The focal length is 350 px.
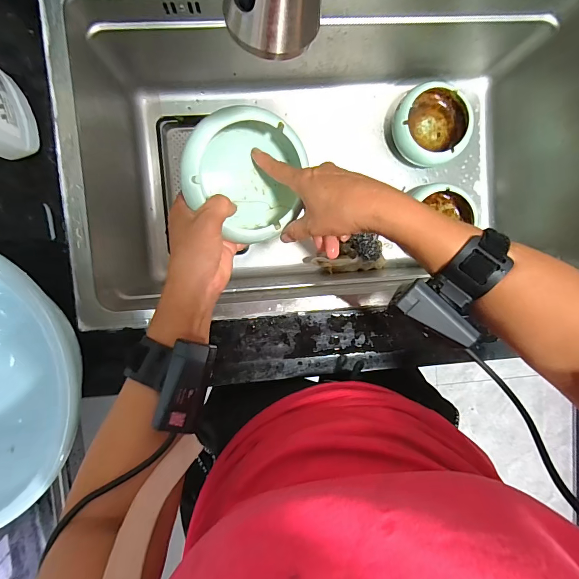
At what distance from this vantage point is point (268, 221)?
15.75 inches

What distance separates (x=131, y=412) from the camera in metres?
0.285

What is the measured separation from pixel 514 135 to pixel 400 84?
0.211 metres

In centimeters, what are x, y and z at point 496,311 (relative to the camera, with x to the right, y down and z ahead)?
(15.9, 1.6, 27.1)

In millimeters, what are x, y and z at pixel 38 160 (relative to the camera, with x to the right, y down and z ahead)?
(-289, -148, 407)

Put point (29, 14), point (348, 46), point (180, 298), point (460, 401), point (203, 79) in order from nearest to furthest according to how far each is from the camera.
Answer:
point (180, 298)
point (29, 14)
point (348, 46)
point (203, 79)
point (460, 401)

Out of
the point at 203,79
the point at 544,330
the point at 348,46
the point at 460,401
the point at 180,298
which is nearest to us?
the point at 544,330

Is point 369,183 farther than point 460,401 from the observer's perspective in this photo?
No

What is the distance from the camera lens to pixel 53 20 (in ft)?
1.295

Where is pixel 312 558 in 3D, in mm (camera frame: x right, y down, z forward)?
(11, 132, 173)

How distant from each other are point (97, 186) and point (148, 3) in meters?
0.237

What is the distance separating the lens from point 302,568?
6.64 inches

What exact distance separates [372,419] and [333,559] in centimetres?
15.8

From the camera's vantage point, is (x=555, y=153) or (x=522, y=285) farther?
(x=555, y=153)

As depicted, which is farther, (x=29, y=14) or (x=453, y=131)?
(x=453, y=131)

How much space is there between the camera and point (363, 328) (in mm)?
448

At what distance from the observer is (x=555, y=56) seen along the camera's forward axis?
497 millimetres

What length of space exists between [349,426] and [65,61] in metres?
0.499

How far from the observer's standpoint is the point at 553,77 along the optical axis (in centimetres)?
50.5

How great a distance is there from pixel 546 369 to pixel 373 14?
1.588 ft

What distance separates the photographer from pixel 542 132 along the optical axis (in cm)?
53.9

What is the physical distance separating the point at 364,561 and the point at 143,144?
62.9 centimetres

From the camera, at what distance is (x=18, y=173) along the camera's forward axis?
407 millimetres
